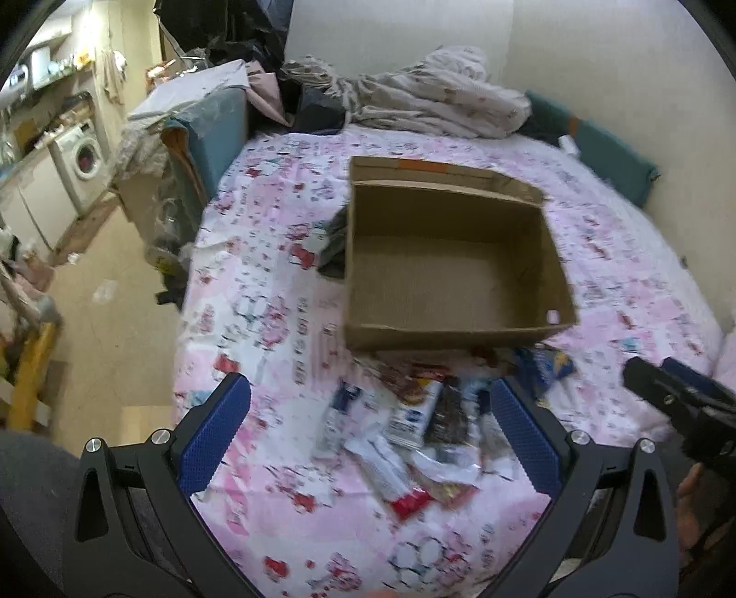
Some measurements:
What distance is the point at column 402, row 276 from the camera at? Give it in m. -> ~0.396 m
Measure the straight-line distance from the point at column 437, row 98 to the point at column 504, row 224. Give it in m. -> ~0.799 m
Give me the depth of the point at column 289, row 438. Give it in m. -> ~0.264 m
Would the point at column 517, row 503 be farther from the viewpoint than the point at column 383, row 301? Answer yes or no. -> No
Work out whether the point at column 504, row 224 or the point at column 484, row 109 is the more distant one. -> The point at column 484, row 109
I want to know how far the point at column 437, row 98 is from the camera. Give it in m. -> ~0.867 m
